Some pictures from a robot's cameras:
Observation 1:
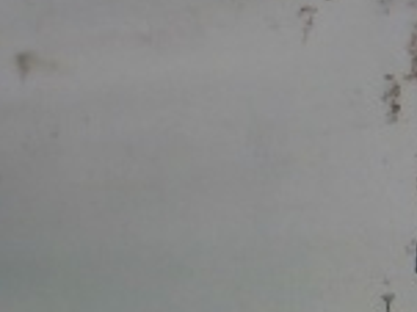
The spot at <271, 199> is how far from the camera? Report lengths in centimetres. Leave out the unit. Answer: 20.5
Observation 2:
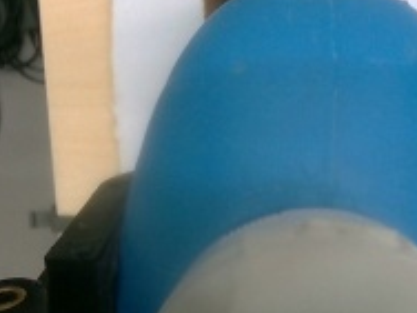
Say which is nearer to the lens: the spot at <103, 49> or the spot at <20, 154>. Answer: spot at <103, 49>
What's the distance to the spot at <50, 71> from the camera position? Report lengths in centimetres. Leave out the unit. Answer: 55.5
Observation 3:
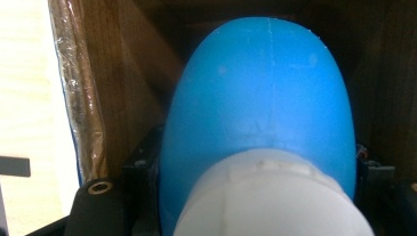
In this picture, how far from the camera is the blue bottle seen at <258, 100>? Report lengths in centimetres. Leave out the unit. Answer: 7.0
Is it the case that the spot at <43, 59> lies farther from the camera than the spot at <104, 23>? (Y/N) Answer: Y.
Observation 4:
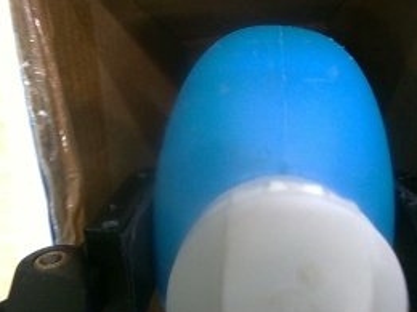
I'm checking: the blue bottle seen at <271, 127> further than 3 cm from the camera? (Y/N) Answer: Y.
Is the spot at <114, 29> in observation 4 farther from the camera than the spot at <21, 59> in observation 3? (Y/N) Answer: N.
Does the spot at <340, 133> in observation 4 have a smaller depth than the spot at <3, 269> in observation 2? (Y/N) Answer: Y.
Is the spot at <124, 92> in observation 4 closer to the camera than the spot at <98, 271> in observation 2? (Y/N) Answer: N.
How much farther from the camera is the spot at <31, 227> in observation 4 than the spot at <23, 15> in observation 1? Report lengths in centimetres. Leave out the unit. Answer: 9.4
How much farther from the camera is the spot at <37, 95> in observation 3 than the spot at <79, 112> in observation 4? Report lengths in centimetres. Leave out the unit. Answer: 17.2
